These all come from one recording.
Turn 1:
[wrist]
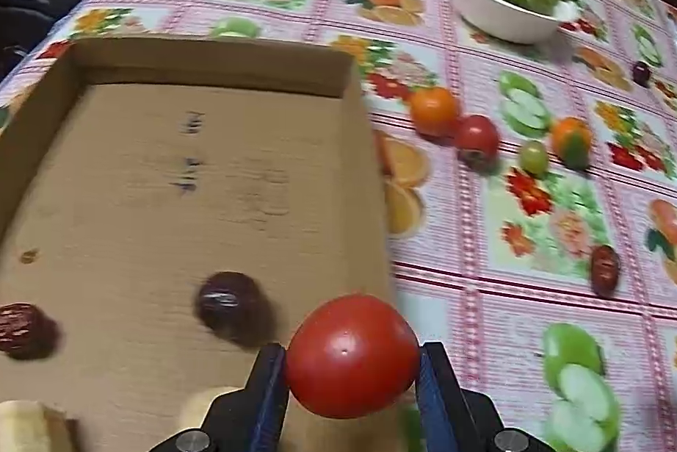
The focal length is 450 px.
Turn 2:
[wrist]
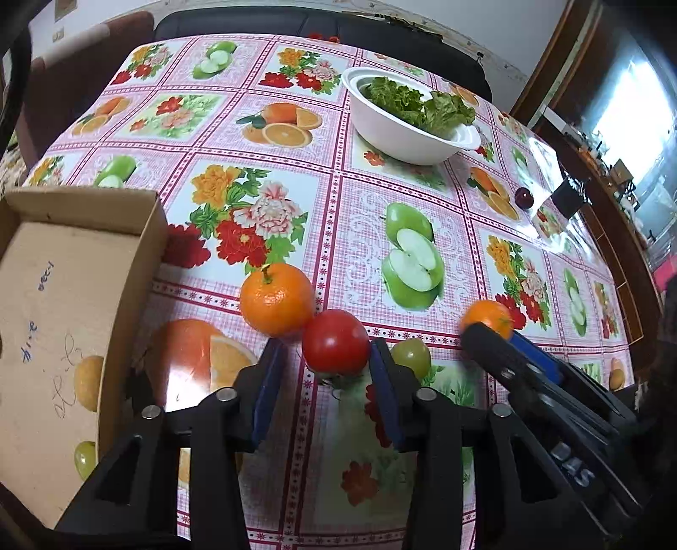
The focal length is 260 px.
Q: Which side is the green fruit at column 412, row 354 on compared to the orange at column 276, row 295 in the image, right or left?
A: right
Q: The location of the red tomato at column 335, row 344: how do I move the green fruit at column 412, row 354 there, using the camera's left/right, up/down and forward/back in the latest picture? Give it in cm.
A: 4.0 centimeters left; 1.0 centimeters up; 1.4 centimeters back
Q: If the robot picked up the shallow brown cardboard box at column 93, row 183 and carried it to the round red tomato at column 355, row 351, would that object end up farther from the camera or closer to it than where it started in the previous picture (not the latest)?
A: closer
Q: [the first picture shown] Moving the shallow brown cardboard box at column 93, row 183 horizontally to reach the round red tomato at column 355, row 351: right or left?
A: right
